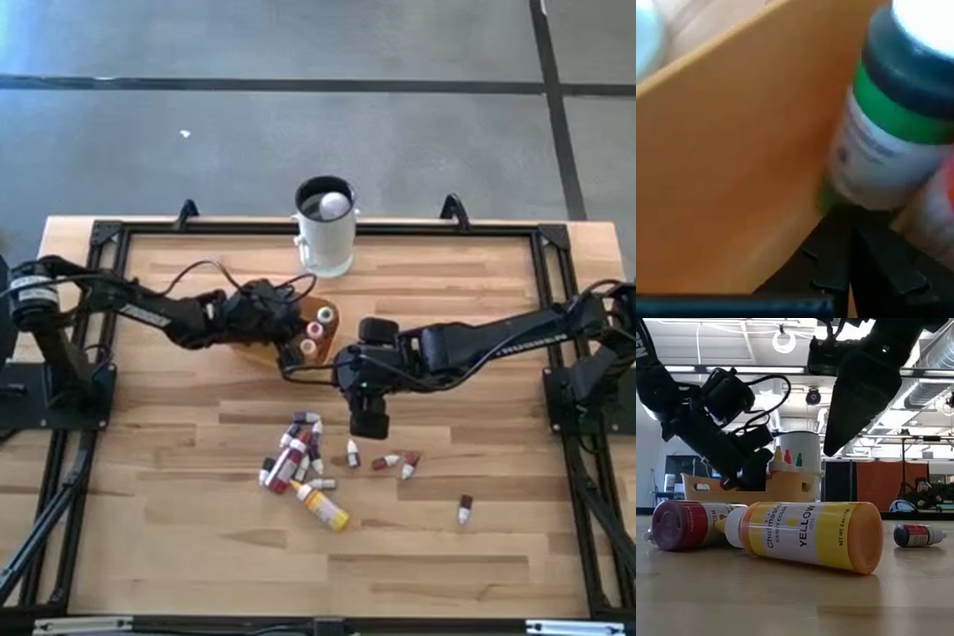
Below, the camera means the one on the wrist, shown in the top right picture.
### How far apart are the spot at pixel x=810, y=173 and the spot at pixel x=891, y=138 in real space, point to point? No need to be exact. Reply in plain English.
Best guess: 6 cm.

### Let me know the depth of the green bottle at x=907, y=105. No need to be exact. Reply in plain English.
Somewhere near 8 cm.

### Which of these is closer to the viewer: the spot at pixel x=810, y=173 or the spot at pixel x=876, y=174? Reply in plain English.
The spot at pixel x=876, y=174 is closer to the camera.

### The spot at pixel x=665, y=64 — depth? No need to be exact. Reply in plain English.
I'd say 19 cm.

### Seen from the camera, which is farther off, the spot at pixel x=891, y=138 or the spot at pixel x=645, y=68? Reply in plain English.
The spot at pixel x=645, y=68, by depth.

